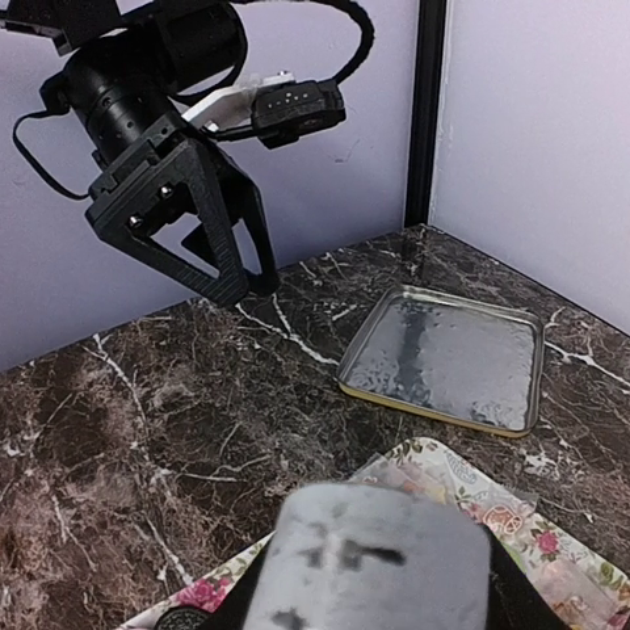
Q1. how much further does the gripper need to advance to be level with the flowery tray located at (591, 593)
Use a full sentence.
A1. The approach depth from the fingertips to the flowery tray located at (591, 593) is about 7.2 cm.

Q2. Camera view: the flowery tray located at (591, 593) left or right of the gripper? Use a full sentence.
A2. Compared with the jaws, the flowery tray located at (591, 593) is off to the right.

